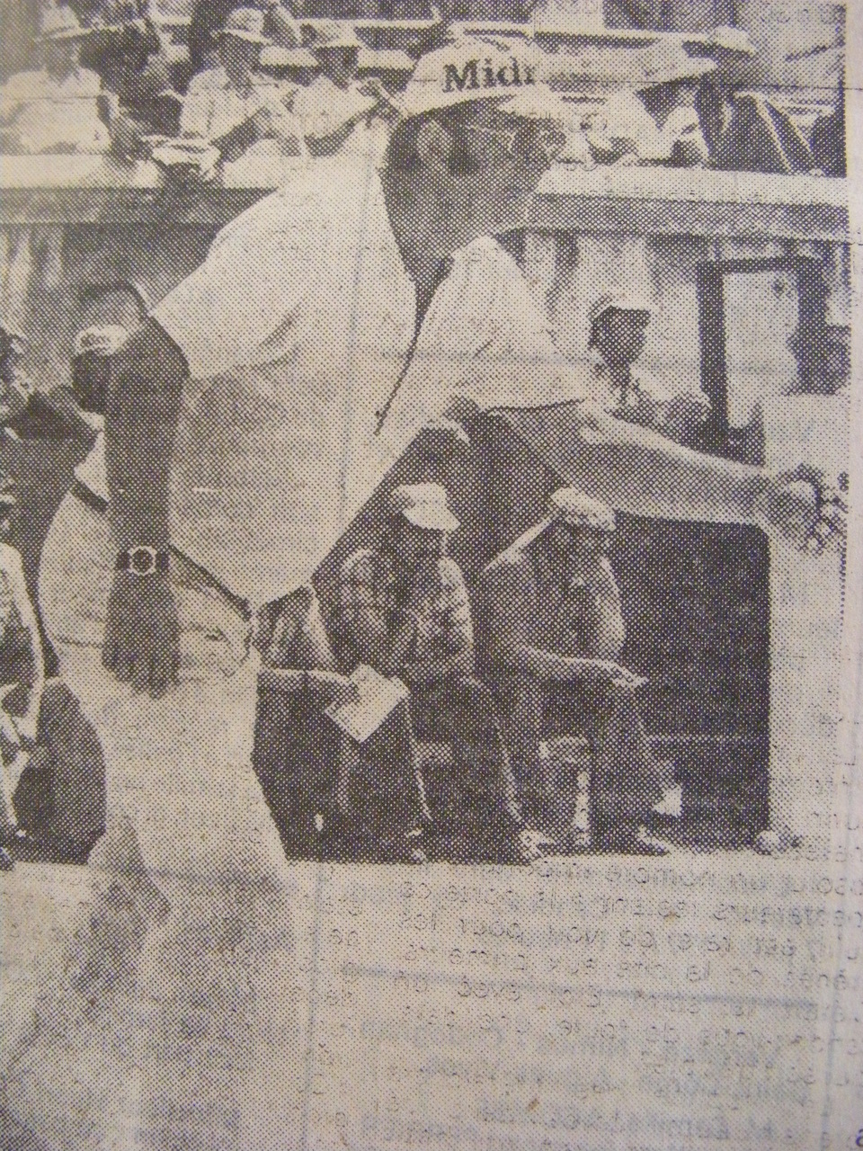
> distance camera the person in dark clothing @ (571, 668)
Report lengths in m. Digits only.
3.770
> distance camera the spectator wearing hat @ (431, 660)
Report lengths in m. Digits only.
3.787
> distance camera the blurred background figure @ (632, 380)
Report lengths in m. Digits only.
3.827
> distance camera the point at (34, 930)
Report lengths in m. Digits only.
3.806
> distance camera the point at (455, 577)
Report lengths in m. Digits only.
3.802
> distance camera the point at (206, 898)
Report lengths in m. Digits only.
3.762
